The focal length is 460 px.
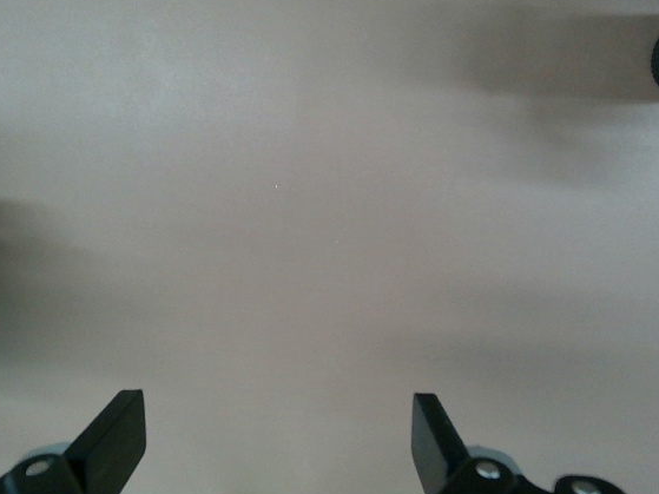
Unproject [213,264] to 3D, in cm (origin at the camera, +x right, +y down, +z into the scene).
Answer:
(-15.2, 2.3, 59.4)

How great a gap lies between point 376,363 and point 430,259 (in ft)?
0.513

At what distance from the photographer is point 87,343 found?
623 mm

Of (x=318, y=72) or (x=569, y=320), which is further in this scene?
(x=569, y=320)

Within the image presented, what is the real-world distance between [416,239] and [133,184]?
369 mm

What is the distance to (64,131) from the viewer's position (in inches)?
22.35

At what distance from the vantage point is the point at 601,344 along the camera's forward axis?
0.595 metres

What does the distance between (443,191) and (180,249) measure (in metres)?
0.344

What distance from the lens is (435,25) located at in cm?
52.9

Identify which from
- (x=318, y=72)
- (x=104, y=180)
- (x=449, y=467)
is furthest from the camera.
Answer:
(x=104, y=180)

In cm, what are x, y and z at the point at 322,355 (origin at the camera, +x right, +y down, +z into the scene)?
(-1.0, 14.5, 61.3)

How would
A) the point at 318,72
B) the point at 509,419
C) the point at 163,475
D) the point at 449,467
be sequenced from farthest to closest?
the point at 163,475 > the point at 509,419 > the point at 318,72 > the point at 449,467

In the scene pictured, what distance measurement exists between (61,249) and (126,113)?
0.670 feet

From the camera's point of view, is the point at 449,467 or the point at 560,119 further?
the point at 560,119

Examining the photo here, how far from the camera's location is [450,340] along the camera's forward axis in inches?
23.70

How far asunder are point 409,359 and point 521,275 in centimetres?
17.8

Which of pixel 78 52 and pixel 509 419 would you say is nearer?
pixel 78 52

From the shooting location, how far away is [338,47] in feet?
1.763

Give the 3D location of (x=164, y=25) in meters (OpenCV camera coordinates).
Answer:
(-0.201, -0.269, 0.539)

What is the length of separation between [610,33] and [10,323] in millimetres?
852

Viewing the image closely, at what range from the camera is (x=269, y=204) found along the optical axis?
57.7 centimetres

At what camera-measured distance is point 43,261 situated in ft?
1.976

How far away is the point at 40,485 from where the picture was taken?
0.099 m
